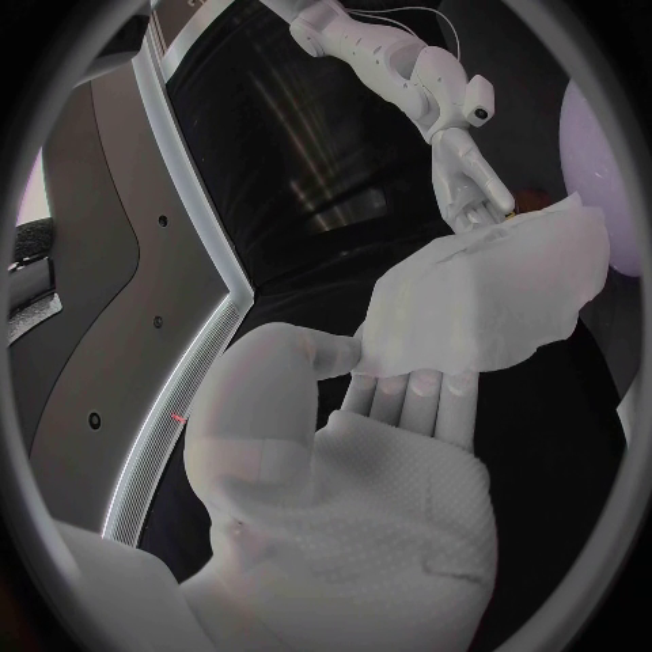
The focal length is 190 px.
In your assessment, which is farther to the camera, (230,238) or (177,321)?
(230,238)

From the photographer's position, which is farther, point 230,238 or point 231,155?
point 230,238

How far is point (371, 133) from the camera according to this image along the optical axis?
771mm

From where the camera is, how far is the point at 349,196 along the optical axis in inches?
38.00

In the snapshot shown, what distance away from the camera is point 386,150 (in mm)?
806

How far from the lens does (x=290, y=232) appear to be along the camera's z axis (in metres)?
1.139

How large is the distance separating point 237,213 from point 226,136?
446 millimetres

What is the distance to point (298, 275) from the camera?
1268mm

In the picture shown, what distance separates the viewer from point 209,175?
1.001 metres

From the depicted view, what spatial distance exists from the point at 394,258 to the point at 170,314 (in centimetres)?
130.9

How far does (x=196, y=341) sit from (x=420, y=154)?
1.581 metres

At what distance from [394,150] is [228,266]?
1254mm

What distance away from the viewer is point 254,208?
1091 mm

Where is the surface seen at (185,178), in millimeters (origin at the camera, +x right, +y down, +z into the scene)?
(-1031, -844, 911)

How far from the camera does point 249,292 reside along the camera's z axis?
4.534 ft

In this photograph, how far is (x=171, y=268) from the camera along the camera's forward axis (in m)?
0.857

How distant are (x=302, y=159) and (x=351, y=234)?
46.3 centimetres

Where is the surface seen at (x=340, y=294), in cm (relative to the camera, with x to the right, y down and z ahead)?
(5.1, -14.0, 96.9)

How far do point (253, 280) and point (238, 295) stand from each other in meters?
0.173

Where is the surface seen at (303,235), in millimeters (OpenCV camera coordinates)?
(-174, -473, 1133)

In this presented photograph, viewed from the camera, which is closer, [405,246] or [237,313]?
[405,246]
